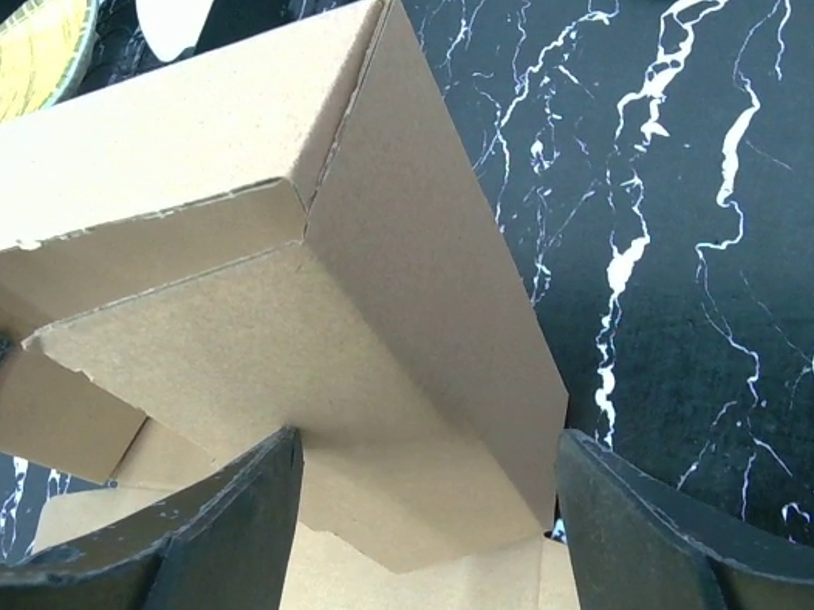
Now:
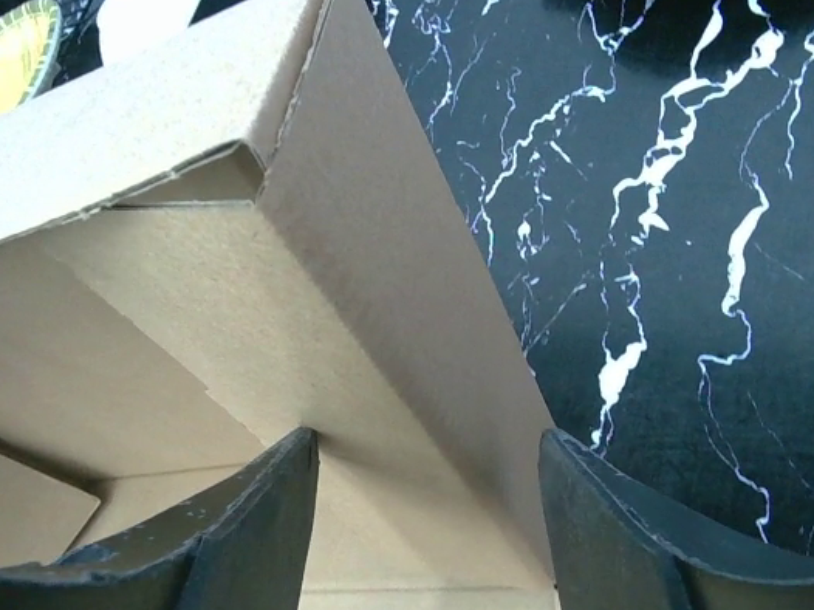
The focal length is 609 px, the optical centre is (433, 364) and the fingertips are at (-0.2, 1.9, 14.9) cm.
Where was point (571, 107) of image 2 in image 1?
[578, 32]
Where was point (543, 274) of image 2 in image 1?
[556, 185]
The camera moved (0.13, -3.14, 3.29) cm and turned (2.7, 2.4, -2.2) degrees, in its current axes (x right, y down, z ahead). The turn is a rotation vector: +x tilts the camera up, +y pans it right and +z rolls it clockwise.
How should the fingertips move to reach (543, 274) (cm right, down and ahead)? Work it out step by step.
Same point in image 1: (556, 185)
Lens distortion: small
Corrected for the turn = (556, 185) rotated by (-2.7, -2.4, 2.2) degrees = (534, 221)
Disparity in y = 221 - 274 = -53 px
Pixels from centre = 221 - 364 = -143 px
Depth = (focal length * move down - pixels from centre * move ahead) / disparity = (609 * (-3.14) - (-143) * 3.29) / (-53) = (-1912.26 - (-470.47)) / (-53) = -1441.79 / (-53) = 27.2 cm
Right of the camera = (x - centre x) * depth / focal length = (543 - 433) * 27.2 / 609 = 4.9 cm
Down from the camera = (y - centre y) * depth / focal length = (274 - 364) * 27.2 / 609 = -4.0 cm
From the fingertips = (right, down, depth) - fingertips = (4.9, -4.0, 27.2) - (-0.2, 1.9, 14.9) = (5.1, -5.9, 12.3) cm
Would the fingertips close on that exact spot? no
